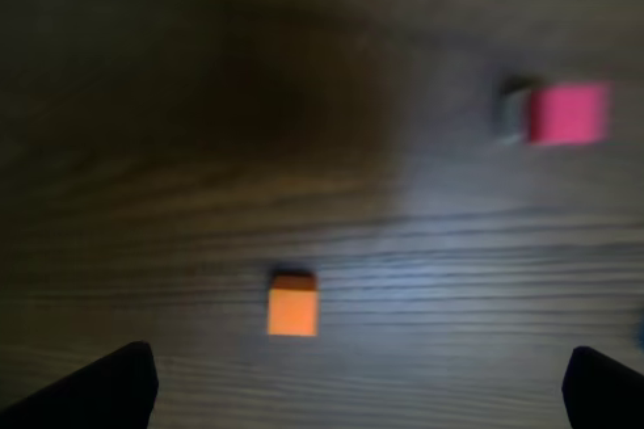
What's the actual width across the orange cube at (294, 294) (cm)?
Close to 2.6 centimetres.

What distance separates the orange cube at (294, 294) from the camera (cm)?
About 23.3 centimetres from the camera.

